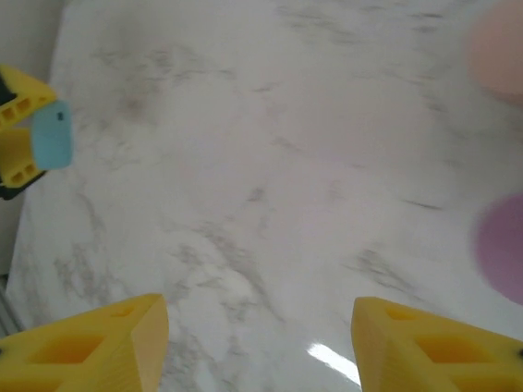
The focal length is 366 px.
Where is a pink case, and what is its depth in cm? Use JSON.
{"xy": [515, 45], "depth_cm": 13.0}
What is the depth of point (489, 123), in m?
0.155
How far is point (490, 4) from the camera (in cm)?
16.0
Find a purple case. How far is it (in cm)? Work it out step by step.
Location: (521, 249)
Edges: (514, 196), (514, 301)
Apparent size = 301 − 196 = 105 px
True size ≈ 3.6 cm
Distance from the camera = focal length × true size ÷ apparent size = 366 × 3.6 ÷ 105 = 12.5 cm
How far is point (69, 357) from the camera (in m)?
0.072
